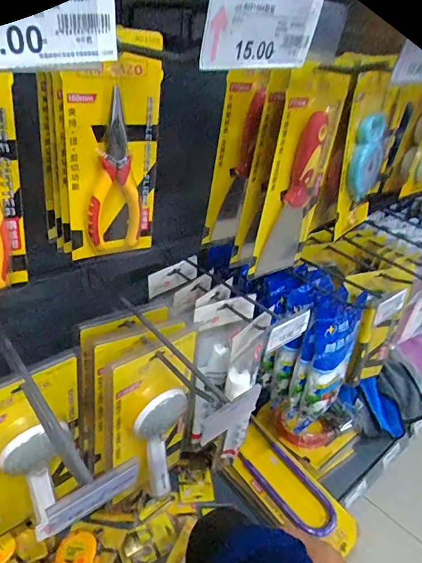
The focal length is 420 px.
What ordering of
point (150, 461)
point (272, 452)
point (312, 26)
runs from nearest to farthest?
1. point (312, 26)
2. point (150, 461)
3. point (272, 452)

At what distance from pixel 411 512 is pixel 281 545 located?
0.921 metres

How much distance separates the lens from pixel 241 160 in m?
0.541

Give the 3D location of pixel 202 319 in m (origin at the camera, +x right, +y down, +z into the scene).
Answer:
(-0.013, 0.060, 0.652)

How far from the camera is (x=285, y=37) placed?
0.832ft

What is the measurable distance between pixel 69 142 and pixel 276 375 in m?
0.568

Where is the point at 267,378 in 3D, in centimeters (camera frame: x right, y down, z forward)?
(11.1, 19.0, 81.6)

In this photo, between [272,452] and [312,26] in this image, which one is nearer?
[312,26]

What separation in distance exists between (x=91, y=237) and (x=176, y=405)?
0.288 metres

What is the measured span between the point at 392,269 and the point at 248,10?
0.675 meters

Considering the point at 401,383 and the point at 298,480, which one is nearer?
the point at 298,480

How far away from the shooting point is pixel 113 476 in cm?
35.5

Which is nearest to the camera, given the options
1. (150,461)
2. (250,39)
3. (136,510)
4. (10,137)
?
(250,39)

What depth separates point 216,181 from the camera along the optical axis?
21.54 inches

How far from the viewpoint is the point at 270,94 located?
44.3 cm

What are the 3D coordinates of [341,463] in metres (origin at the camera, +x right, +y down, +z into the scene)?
(0.350, 0.488, 1.117)

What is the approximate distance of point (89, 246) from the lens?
439 mm

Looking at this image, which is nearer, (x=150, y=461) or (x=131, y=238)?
(x=131, y=238)

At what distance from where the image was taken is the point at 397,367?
1.193m

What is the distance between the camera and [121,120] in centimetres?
38.1

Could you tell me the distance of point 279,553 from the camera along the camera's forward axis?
16.05 inches

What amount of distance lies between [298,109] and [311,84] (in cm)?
2.7

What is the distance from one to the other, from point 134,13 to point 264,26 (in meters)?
0.344
